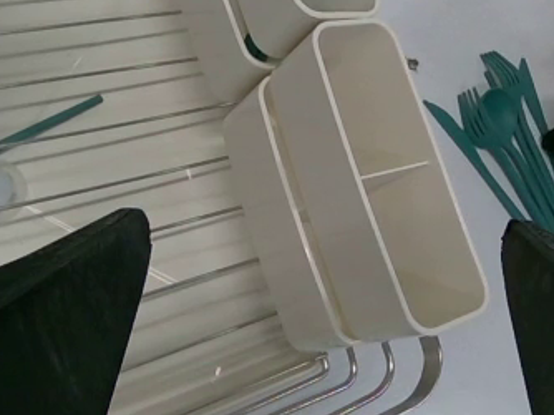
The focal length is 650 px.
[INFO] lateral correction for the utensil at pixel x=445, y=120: right
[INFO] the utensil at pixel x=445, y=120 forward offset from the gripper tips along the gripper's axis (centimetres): 25.9
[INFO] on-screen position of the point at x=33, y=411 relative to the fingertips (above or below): below
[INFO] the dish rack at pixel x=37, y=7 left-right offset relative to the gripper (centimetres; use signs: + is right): -17.6
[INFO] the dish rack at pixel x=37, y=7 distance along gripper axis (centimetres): 22.1
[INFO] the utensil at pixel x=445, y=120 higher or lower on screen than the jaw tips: higher
